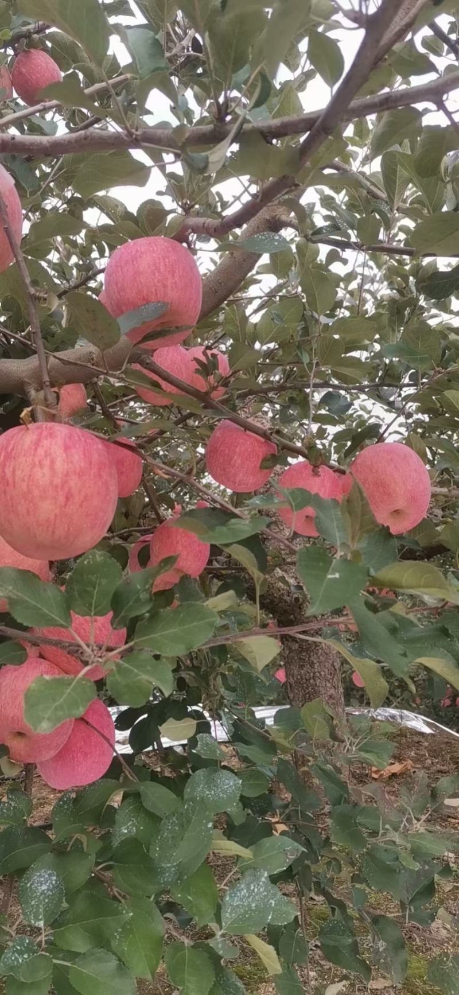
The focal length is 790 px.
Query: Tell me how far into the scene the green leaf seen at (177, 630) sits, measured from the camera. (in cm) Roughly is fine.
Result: Close to 58 centimeters.
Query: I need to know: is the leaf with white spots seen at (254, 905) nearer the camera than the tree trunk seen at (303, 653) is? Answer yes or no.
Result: Yes.
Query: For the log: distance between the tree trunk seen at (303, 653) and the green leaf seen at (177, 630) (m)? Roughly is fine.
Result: Close to 1.05 meters.
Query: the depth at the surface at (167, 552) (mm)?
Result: Close to 839 millimeters.
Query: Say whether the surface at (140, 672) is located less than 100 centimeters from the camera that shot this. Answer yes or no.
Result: Yes.
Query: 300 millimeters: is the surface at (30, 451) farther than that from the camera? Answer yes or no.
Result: Yes.
